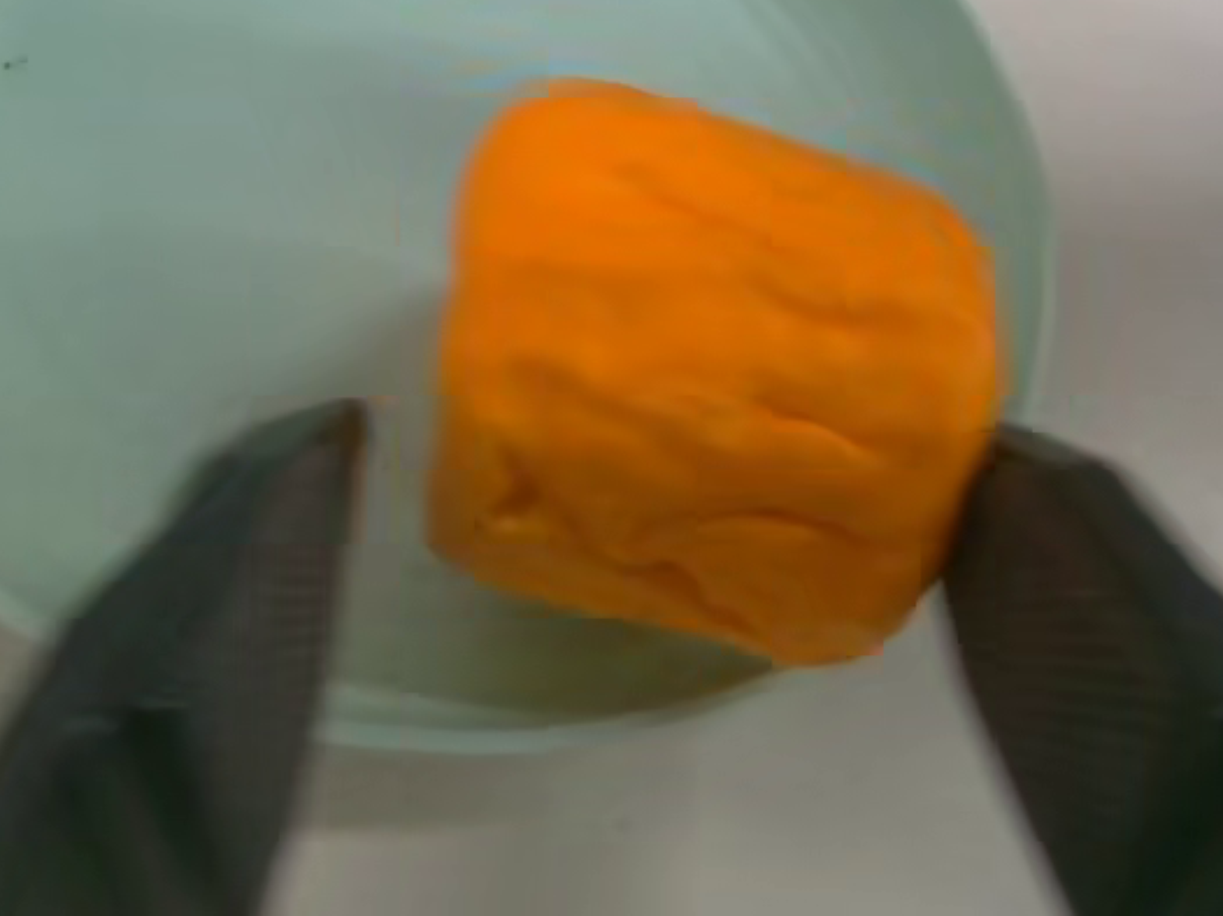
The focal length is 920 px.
Question: Looking at the picture, what's the actual width of the fruit?
Answer: 2.1 in

Question: Tell me how far into the scene the plate sits, measured from the camera.
Answer: 5.7 in

